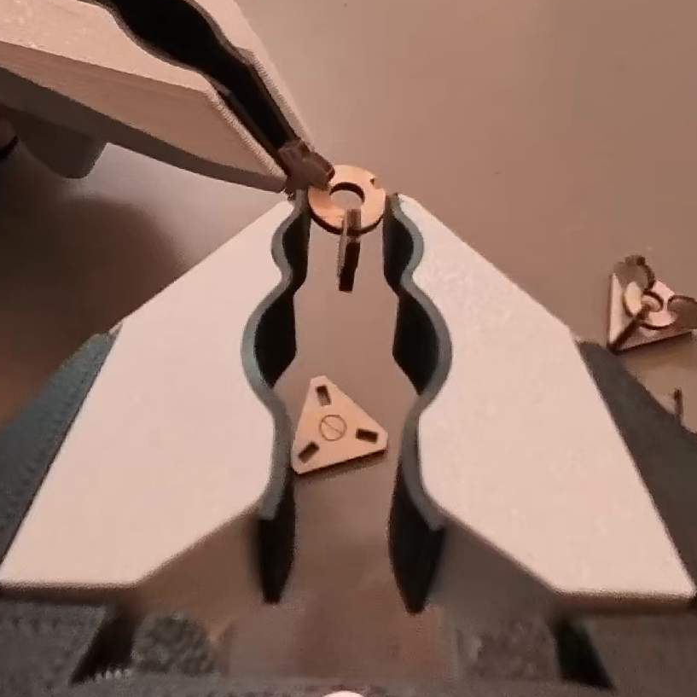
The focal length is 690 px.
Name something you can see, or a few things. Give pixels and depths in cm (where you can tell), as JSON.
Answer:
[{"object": "small wooden ring", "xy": [369, 210]}, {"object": "grey table", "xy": [682, 153], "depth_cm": 25.6}]

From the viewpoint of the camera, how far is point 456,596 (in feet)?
0.25

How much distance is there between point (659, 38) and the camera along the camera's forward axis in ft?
0.92

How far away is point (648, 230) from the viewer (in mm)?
241

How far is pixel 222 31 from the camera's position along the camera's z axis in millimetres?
139

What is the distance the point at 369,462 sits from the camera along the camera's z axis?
20.3 centimetres
